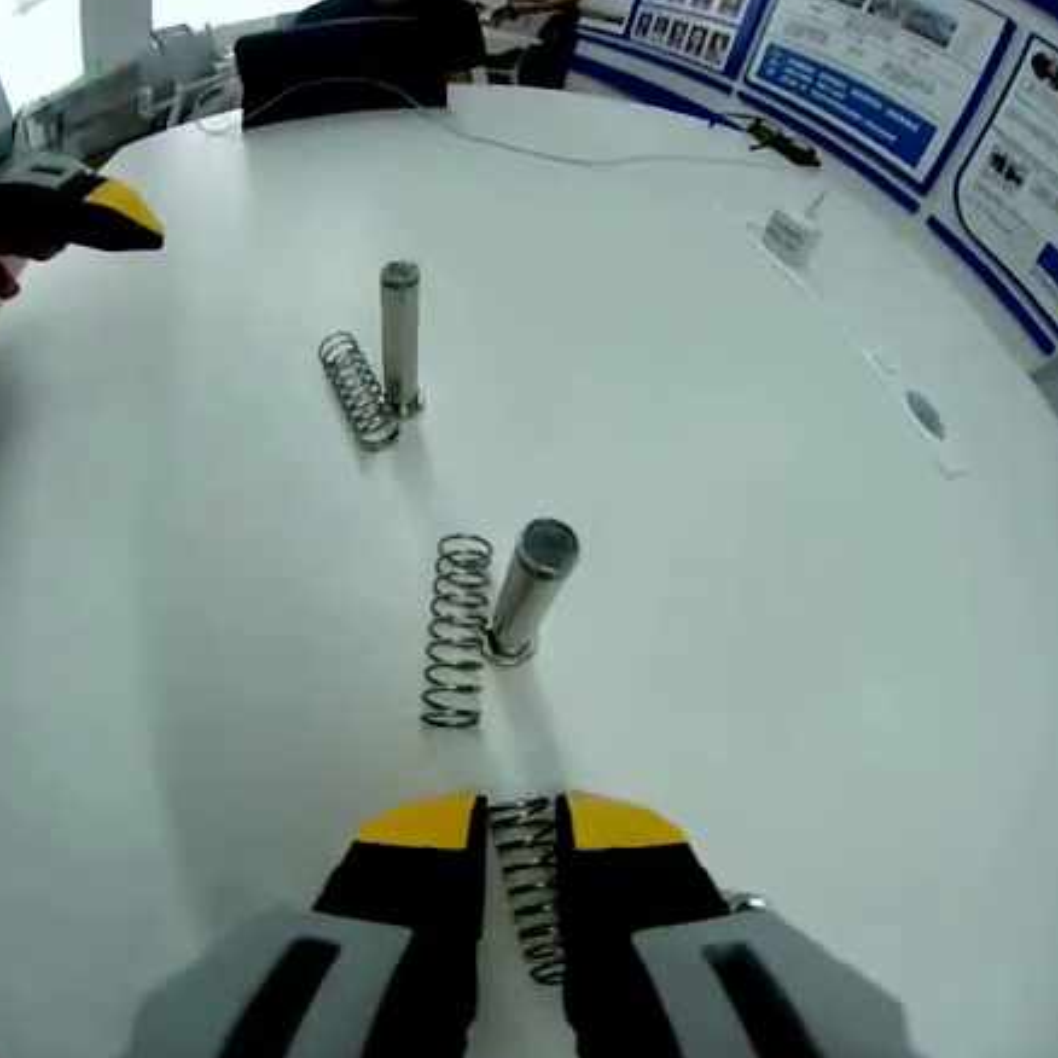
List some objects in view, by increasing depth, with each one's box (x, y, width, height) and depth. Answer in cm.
- metal pin: [486, 519, 94, 148]; 9.1 cm
- metal pin: [379, 261, 46, 157]; 12.3 cm

